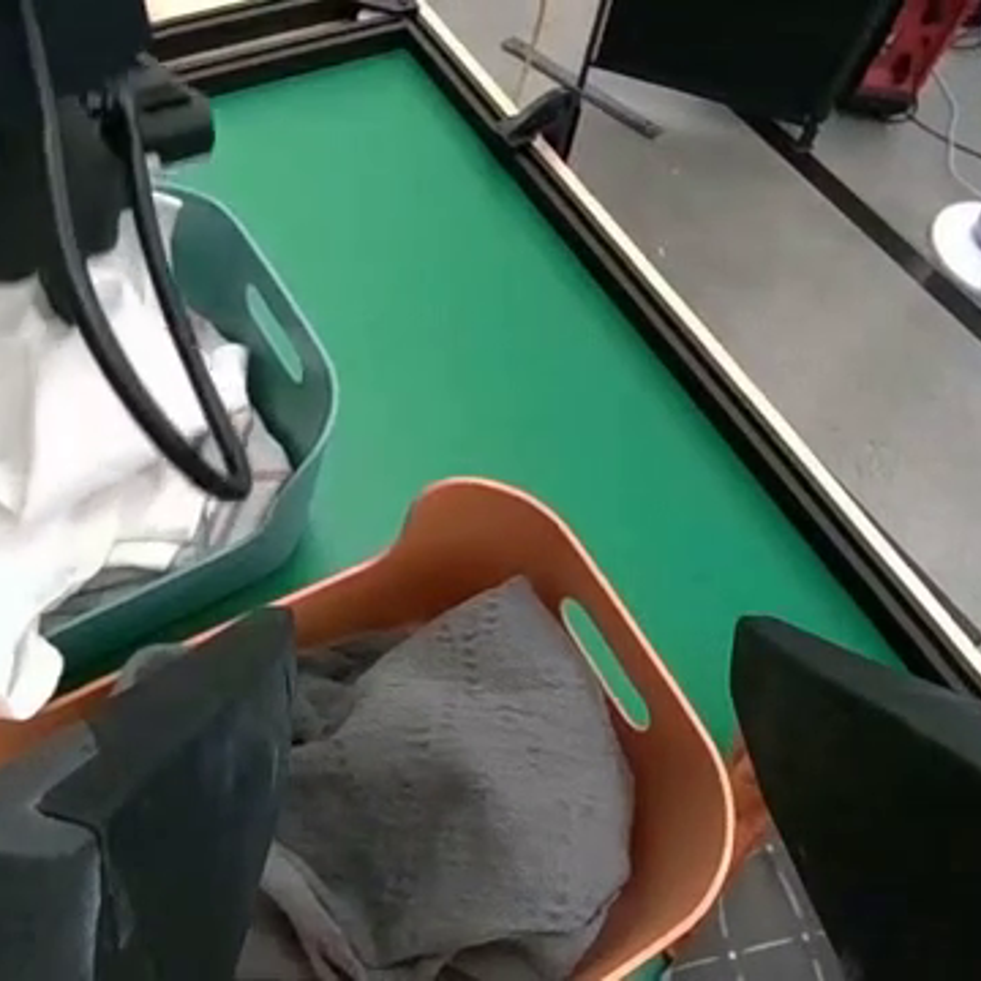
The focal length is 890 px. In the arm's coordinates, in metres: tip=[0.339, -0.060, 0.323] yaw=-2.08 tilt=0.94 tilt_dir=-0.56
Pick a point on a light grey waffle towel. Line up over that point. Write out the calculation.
Light grey waffle towel: at (448, 857)
Going straight down, the gripper lands at: (424, 912)
Error right in the picture ≈ 0.007 m
Error up in the picture ≈ 0.016 m
Picture right, in the arm's axes = (cos(yaw), sin(yaw)) = (cos(-2.08), sin(-2.08)) = (-0.487, -0.873)
Picture up, in the arm's axes = (-sin(yaw), cos(yaw)) = (0.873, -0.487)
Move = error right × picture right + error up × picture up = 0.007 × (-0.487, -0.873) + 0.016 × (0.873, -0.487) = (0.011, -0.014) m
Goal = tip + move = (0.339, -0.060) + (0.011, -0.014) = (0.350, -0.074) m
Distance to move = √(0.011² + (-0.014)²) = 0.018 m
Already lined up (within 0.02 m)? 0.018 < 0.02, so yes
